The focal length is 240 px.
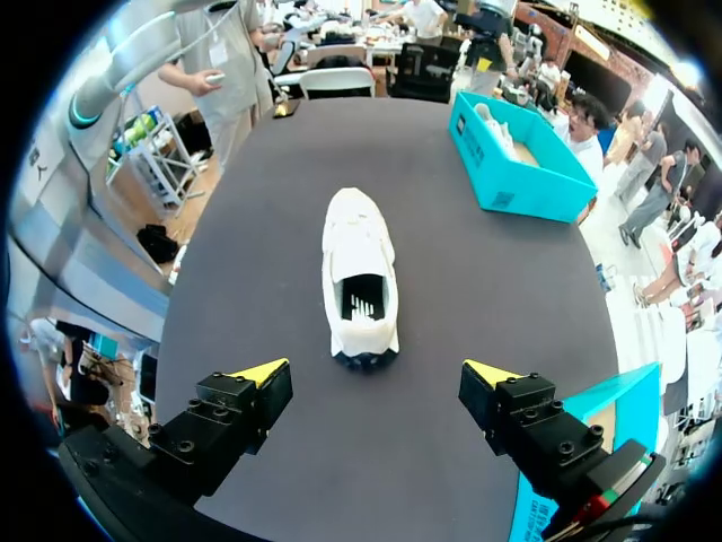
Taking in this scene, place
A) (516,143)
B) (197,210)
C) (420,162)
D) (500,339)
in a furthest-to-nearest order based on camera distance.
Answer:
(197,210) → (516,143) → (420,162) → (500,339)

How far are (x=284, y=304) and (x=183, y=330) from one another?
0.219 m

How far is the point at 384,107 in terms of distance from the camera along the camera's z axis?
66.9cm

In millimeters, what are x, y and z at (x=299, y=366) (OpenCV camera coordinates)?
(-111, 128, 315)

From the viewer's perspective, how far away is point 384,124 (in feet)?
1.991

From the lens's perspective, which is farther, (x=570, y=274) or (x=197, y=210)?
(x=197, y=210)

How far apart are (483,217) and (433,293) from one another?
0.707 ft

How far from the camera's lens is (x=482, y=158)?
16.90 inches

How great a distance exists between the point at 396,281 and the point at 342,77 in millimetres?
1281

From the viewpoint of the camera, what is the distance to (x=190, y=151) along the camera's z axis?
170.3 centimetres

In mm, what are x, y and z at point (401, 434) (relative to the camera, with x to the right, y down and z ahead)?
(34, 216, 276)

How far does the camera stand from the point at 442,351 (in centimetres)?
33.2

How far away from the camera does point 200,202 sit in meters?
1.479

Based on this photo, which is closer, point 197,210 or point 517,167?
point 517,167

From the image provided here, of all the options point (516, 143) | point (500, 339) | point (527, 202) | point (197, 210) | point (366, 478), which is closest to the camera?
point (366, 478)

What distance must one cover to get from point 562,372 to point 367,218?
17.12 inches

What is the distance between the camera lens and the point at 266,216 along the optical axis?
437 mm

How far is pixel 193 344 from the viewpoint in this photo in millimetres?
313

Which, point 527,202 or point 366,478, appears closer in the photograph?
point 366,478

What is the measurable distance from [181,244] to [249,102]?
45.97 inches

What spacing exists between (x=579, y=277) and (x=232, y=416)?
0.619 meters

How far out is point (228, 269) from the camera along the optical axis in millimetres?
381

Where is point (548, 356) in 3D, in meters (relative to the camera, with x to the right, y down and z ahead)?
(0.307, 0.140, 0.324)
